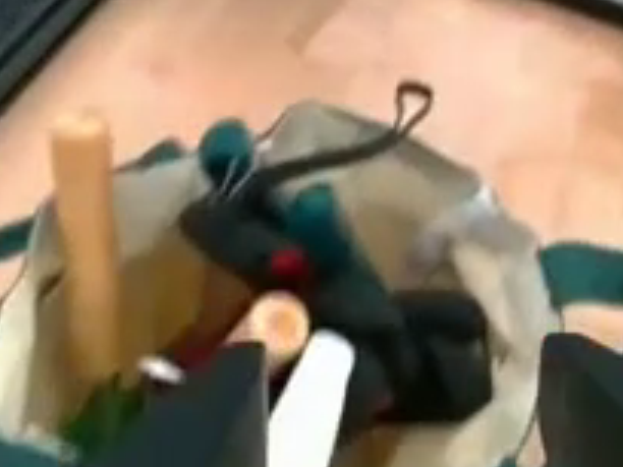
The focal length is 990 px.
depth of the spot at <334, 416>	24.8 centimetres.
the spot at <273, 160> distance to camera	32.4 centimetres.
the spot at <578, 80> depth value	64.0 centimetres.
